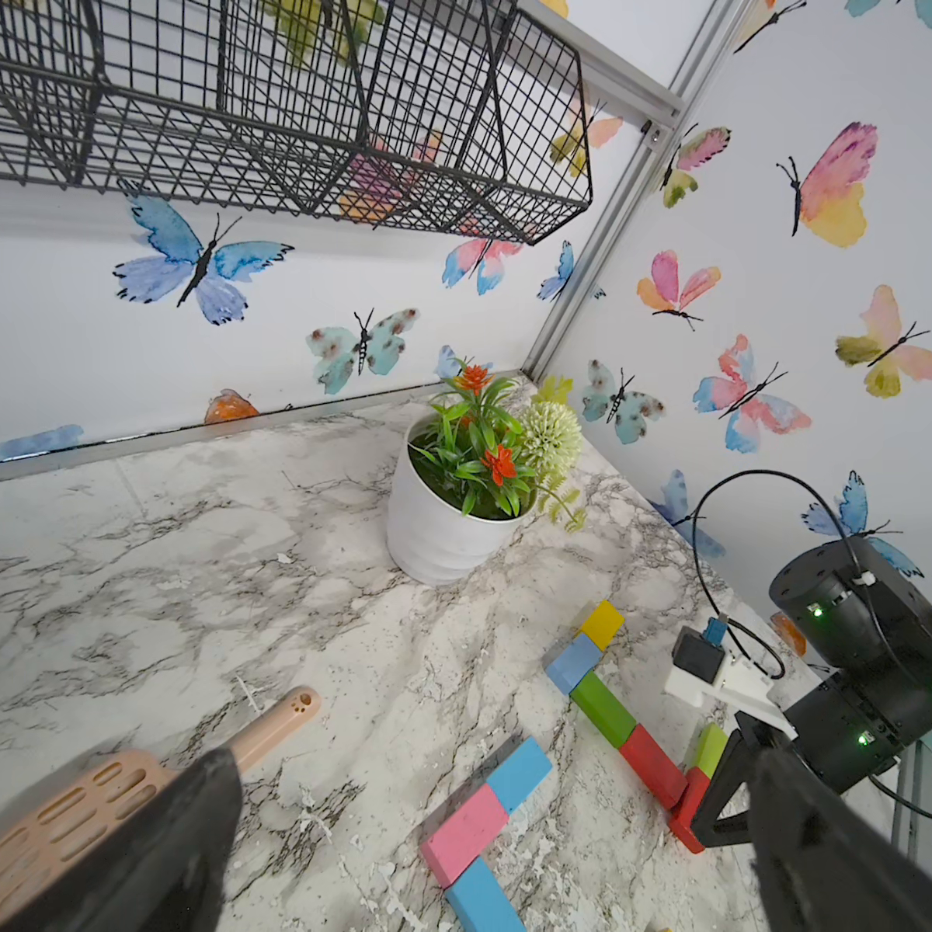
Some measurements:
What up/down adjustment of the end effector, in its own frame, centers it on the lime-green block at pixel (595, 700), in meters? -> down 0.302 m
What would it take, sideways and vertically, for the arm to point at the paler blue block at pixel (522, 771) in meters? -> right 0.024 m / down 0.290 m
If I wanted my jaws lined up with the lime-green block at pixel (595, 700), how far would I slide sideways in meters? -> right 0.096 m
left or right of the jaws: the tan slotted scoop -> left
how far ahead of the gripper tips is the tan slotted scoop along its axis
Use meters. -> 0.086 m
